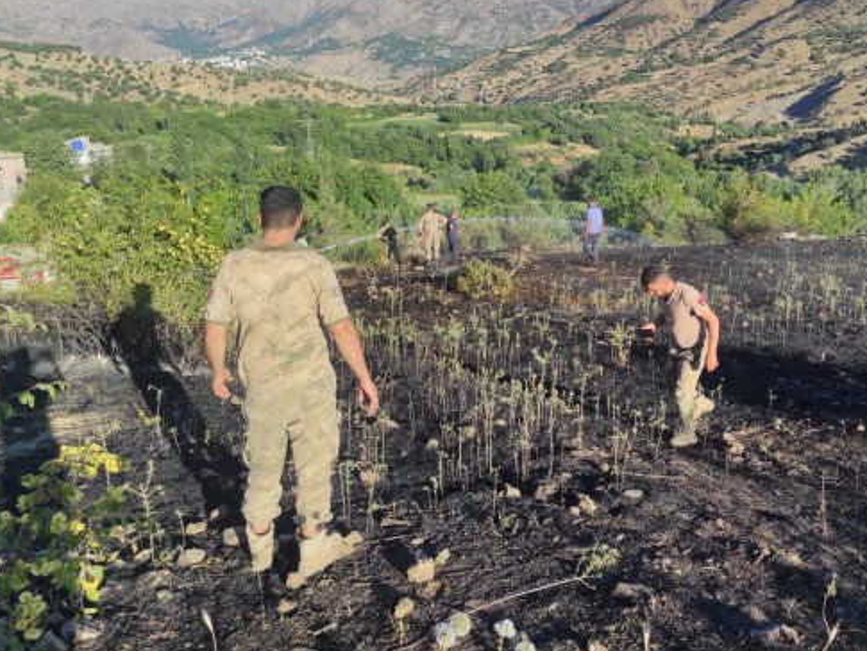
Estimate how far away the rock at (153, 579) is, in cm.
345.1
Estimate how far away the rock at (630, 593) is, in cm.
342.4
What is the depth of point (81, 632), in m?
3.05
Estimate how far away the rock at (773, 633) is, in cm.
317.8
